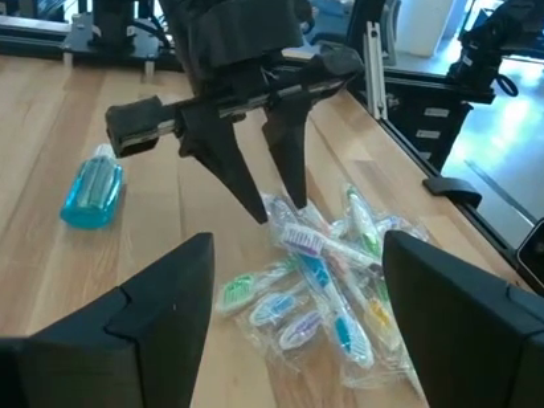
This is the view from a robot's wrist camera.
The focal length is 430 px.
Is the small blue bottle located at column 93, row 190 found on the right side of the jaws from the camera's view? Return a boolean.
False
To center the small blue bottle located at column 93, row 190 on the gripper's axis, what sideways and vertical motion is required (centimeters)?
14.1 cm left, 6.7 cm down
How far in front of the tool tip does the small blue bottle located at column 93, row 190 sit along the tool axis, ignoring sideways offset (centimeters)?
Approx. 20.3 cm
